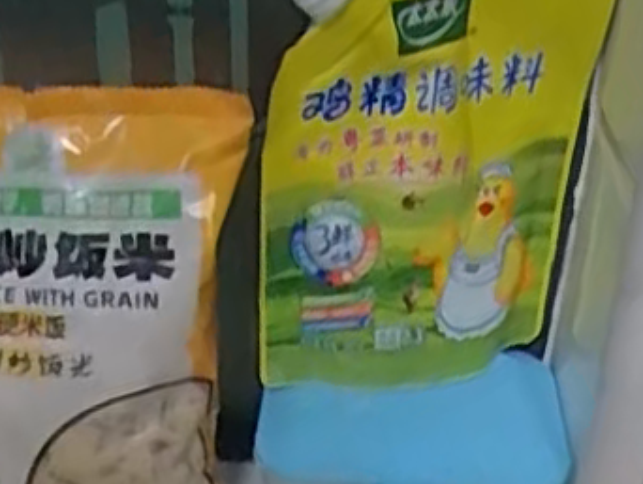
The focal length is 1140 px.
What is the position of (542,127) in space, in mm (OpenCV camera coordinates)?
(84, -44, 435)

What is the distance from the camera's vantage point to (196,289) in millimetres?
424

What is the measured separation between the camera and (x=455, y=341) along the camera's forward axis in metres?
0.447

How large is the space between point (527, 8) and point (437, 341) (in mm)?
129

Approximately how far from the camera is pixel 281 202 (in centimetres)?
40.8

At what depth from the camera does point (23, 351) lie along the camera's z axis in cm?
42.1

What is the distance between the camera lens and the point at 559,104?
0.434m

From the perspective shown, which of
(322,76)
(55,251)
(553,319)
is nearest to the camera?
(322,76)

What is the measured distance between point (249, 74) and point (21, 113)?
9.6 centimetres

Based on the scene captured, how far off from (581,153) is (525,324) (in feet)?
0.248

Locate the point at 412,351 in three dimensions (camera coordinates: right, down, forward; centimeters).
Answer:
(3.5, 4.2, 43.9)

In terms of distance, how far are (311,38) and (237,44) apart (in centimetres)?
9.4

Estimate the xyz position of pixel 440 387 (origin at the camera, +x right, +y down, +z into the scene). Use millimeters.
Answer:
(46, 56, 444)

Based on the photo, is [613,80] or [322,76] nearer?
[322,76]

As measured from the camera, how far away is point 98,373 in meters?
0.420

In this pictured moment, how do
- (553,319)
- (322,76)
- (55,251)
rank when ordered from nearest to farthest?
(322,76) → (55,251) → (553,319)

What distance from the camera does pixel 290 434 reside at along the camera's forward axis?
0.443m

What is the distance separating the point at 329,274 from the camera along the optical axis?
0.423 metres

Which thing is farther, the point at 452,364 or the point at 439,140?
the point at 452,364

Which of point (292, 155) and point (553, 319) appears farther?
point (553, 319)

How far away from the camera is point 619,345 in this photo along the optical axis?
0.364m

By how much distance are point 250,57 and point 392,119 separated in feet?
0.300

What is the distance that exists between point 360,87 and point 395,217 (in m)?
0.050
